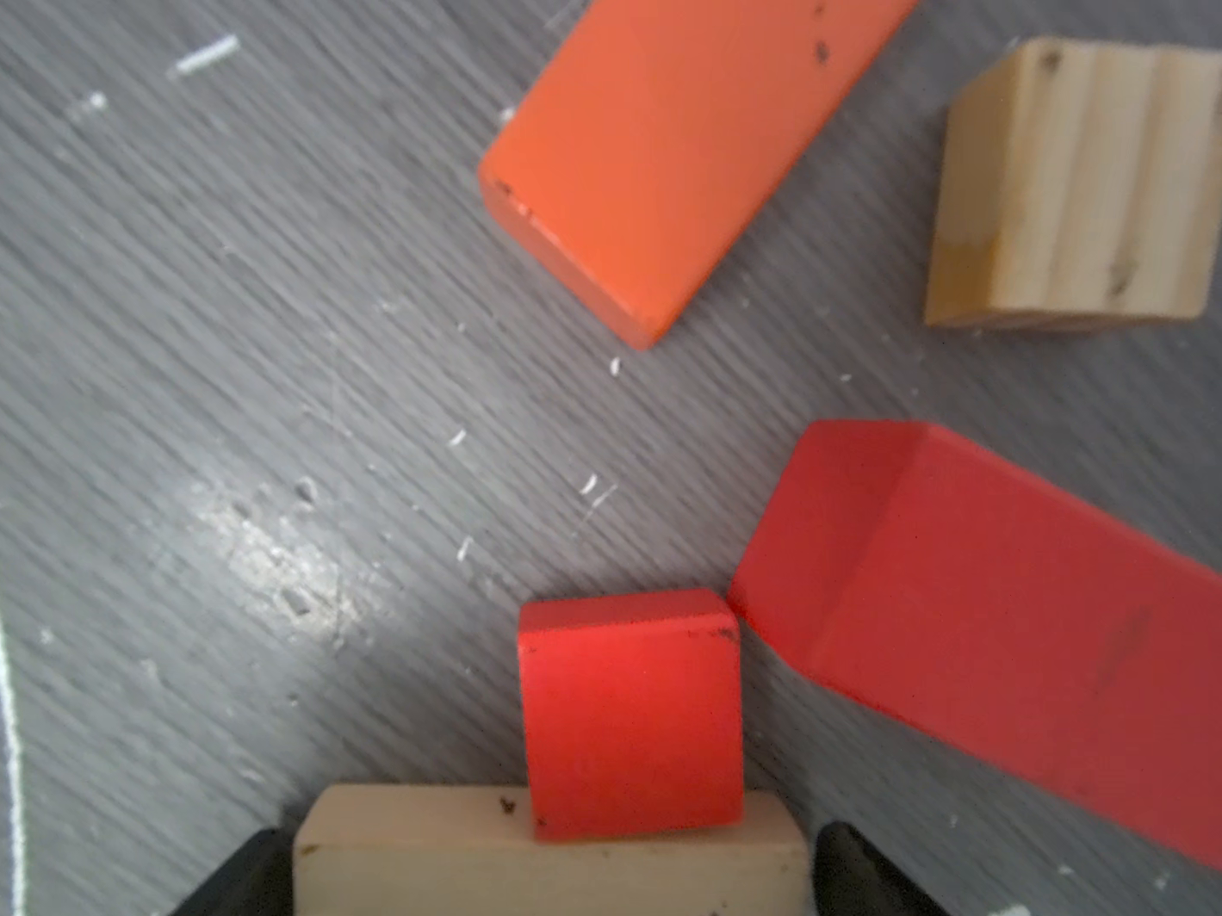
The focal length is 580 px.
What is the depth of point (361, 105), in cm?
8.1
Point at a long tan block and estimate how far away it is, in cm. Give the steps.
Pixel: (443, 911)
Opposite edges: (296, 893), (806, 898)
Span in the image = √((806 - 296)² + (898 - 893)²) = 510 px
True span ≈ 7.2 cm
Depth = focal length × true span / span in the image = 580 × 7.2 / 510 = 8.2 cm
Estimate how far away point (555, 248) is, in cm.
7.1
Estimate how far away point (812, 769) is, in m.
0.096
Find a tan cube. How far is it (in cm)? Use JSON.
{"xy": [1093, 136], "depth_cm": 6.9}
